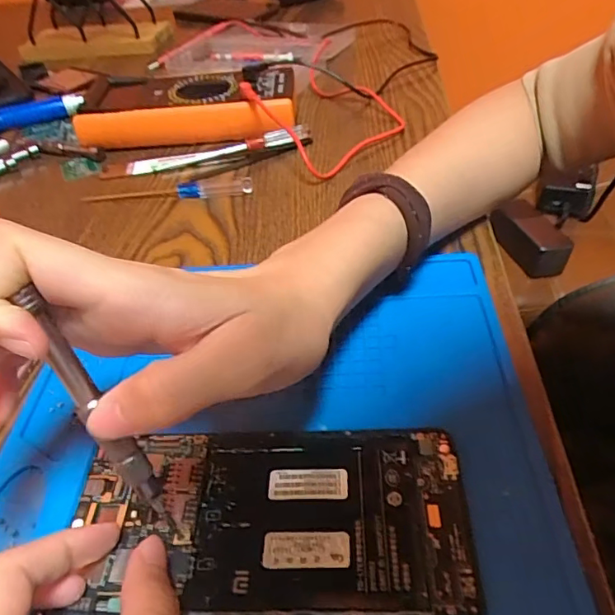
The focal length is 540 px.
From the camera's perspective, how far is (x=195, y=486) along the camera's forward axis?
210 mm

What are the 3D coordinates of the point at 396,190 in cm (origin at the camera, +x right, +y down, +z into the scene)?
(4.2, -5.6, 25.7)

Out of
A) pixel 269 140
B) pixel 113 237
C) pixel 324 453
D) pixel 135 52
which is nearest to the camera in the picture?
pixel 324 453

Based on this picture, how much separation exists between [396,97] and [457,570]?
17.63 inches

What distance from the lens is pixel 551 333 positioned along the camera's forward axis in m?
0.56

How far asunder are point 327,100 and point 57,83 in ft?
1.07

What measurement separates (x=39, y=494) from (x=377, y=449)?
139 mm

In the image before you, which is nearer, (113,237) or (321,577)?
(321,577)

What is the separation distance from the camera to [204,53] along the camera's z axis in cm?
60.5

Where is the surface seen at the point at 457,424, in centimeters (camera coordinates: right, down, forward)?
(6.4, 5.0, 22.9)

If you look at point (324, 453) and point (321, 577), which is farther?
point (324, 453)

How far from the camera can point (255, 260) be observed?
1.073 ft

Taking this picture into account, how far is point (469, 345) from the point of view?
0.26 meters

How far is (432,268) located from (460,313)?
40 millimetres

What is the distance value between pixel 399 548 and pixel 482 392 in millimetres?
83

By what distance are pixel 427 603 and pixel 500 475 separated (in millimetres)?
60

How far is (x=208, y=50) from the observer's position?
0.60 m

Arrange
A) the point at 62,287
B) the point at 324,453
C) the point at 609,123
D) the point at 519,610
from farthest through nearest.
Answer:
1. the point at 609,123
2. the point at 324,453
3. the point at 519,610
4. the point at 62,287

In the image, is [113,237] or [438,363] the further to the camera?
[113,237]

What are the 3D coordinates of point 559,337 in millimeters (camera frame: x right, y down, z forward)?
(256, 31, 549)

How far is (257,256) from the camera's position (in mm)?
329

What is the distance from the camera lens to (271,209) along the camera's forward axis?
36.8cm

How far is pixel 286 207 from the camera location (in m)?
0.37
